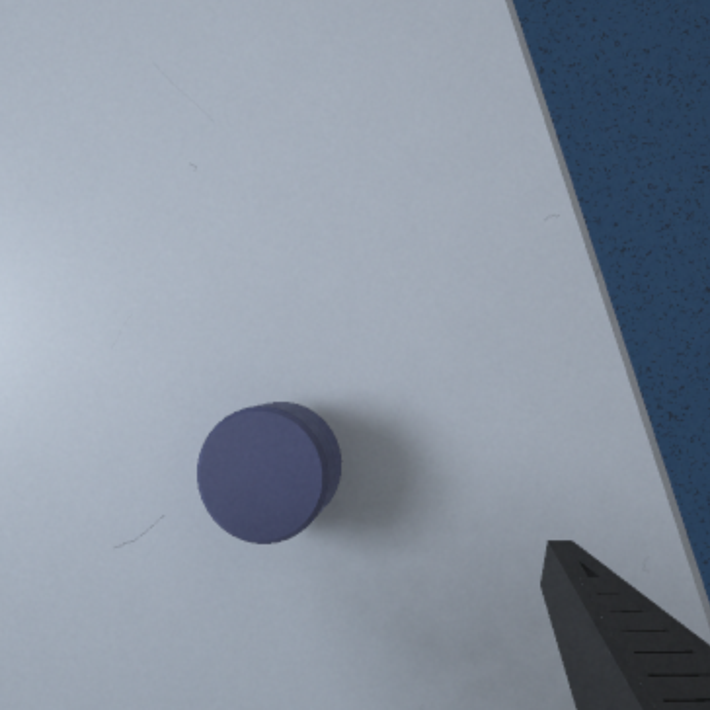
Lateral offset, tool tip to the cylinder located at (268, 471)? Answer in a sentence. Laterally, the cylinder located at (268, 471) lies away from the gripper tips by 1 millimetre right.
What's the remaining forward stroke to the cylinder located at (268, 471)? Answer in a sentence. The axial distance from the jaws to the cylinder located at (268, 471) is 35 millimetres.
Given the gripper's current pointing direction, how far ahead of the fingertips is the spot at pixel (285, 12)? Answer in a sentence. Depth-wise, along the approach, the spot at pixel (285, 12) lies in front of the fingers by 109 millimetres.
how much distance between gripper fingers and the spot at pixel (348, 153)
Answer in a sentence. Right now, the spot at pixel (348, 153) is 104 millimetres from the gripper tips.
